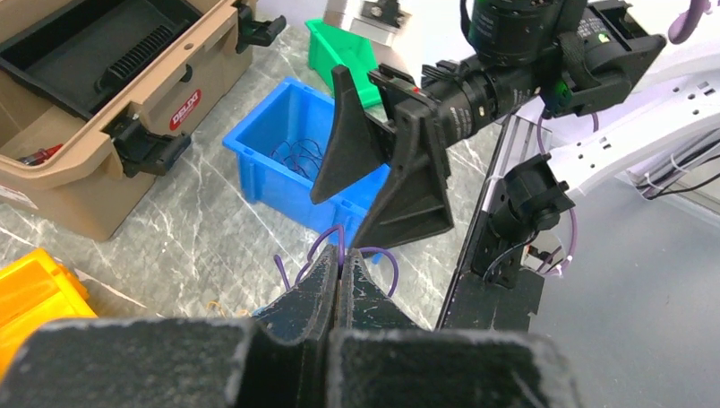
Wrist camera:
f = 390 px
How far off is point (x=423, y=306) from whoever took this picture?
Roughly 52.7 cm from the viewpoint.
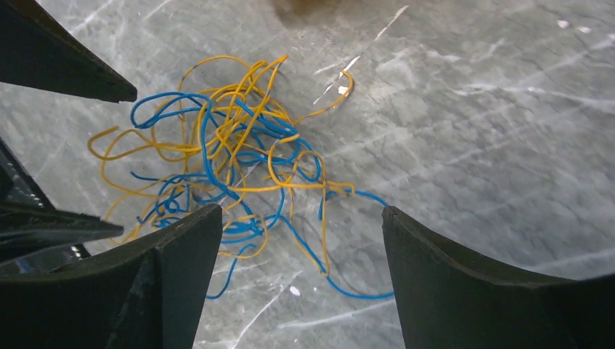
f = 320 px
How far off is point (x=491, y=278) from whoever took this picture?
Roughly 6.5 cm from the viewpoint.
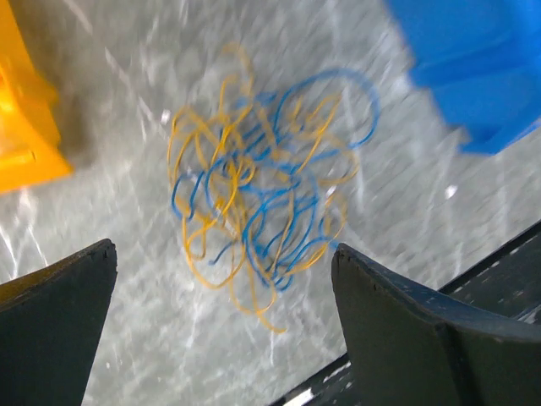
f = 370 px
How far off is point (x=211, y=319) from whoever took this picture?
Roughly 30.2 cm from the viewpoint.
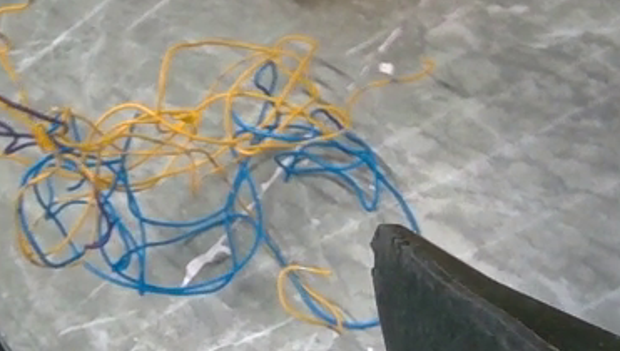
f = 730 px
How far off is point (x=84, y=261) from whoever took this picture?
Roughly 40.2 cm from the viewpoint.
